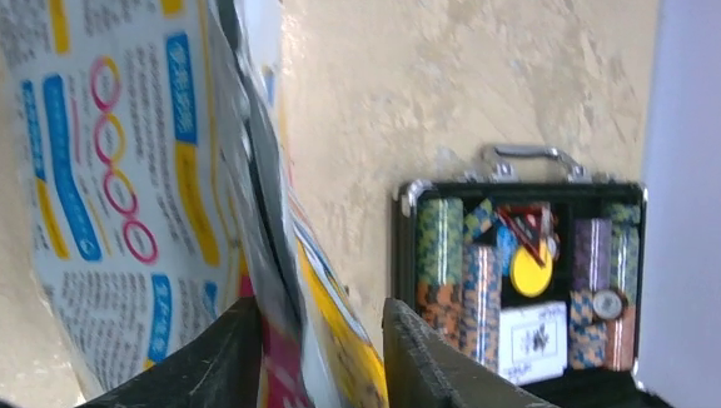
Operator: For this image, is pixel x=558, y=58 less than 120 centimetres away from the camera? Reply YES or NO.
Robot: YES
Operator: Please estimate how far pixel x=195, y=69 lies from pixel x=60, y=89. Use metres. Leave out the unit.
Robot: 0.074
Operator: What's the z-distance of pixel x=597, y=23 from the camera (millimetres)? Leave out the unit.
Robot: 587
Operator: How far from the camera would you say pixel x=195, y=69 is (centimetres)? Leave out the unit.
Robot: 15.7
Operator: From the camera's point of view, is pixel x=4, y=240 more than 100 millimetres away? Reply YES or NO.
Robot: YES
